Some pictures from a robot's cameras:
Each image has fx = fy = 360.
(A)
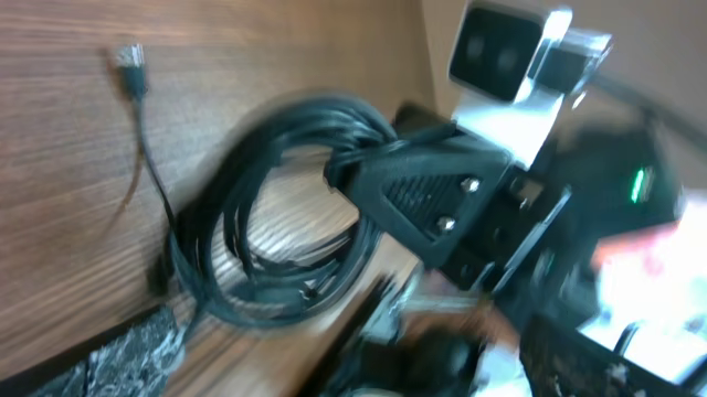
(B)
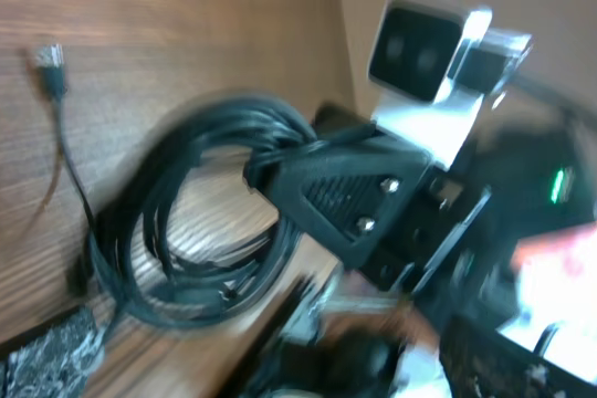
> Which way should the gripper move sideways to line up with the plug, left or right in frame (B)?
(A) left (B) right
A
